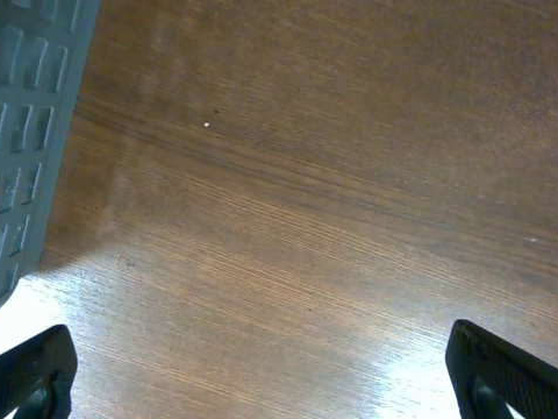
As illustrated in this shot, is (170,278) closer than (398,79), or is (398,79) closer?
(398,79)

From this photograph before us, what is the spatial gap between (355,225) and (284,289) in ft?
0.238

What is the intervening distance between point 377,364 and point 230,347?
4.59 inches

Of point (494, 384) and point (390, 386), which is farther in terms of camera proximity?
point (390, 386)

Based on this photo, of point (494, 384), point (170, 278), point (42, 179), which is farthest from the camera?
point (170, 278)

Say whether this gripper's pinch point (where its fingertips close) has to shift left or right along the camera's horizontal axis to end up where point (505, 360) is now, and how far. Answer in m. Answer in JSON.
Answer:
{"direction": "right", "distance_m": 0.048}

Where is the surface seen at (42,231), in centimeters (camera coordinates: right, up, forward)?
(-18.4, -1.7, 28.4)

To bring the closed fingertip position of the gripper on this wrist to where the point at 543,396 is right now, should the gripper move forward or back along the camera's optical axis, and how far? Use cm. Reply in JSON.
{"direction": "back", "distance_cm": 3.1}

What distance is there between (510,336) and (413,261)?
0.095 meters

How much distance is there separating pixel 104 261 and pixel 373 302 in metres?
0.213

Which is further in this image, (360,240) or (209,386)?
(209,386)

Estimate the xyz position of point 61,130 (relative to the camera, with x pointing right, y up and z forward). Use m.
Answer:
(-0.155, 0.056, 0.260)

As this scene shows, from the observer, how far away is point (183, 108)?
27.0 centimetres

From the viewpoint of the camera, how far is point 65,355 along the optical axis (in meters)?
0.092

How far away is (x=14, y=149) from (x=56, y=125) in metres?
0.051

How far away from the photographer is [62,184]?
0.285 meters

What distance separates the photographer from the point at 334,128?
26.8 cm

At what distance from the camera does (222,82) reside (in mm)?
266

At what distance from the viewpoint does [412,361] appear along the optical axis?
11.66 inches

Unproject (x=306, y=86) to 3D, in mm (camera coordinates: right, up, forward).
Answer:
(19, 85, 264)

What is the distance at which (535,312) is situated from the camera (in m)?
0.284

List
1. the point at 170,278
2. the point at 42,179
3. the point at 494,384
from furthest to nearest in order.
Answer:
the point at 170,278
the point at 42,179
the point at 494,384

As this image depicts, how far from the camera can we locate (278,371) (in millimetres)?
304

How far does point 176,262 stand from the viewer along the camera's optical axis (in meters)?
0.291

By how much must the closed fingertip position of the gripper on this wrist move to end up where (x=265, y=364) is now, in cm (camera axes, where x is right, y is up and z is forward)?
(-0.6, -9.1, 20.8)

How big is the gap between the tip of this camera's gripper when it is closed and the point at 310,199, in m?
0.189

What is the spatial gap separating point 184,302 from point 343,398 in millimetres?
150
